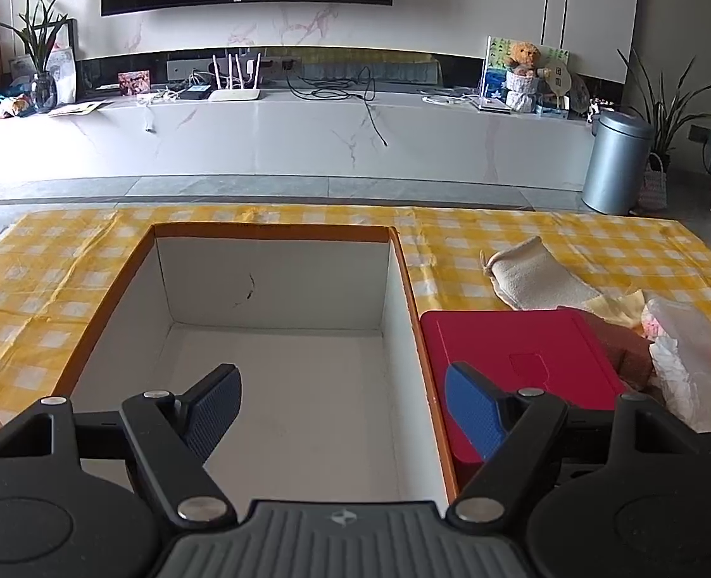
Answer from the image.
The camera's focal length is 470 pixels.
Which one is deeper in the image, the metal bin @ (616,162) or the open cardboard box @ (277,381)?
the metal bin
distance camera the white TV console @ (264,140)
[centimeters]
177 cm
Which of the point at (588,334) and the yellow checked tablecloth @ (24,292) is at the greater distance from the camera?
the yellow checked tablecloth @ (24,292)
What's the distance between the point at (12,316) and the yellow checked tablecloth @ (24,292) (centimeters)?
5 cm
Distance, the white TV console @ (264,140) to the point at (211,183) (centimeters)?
27 cm
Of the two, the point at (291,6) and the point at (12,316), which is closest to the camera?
the point at (12,316)
